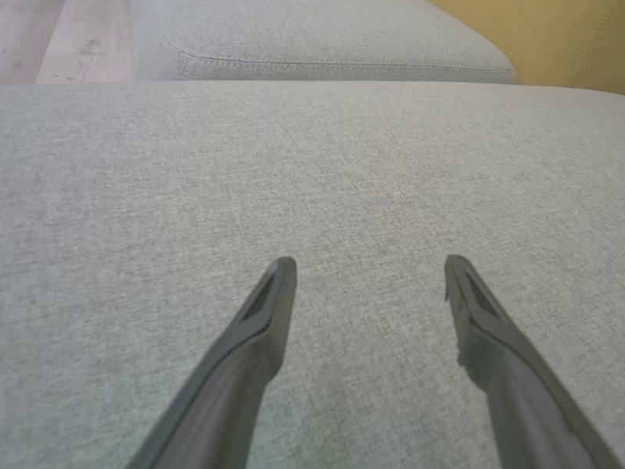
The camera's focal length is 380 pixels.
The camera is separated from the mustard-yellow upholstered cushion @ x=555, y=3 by 0.55 m.
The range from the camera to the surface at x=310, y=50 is 0.46 m.
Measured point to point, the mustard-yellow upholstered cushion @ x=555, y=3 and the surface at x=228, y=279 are 0.70 m apart.
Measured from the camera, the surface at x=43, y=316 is 0.12 m away.
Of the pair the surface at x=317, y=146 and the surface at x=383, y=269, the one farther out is the surface at x=317, y=146.
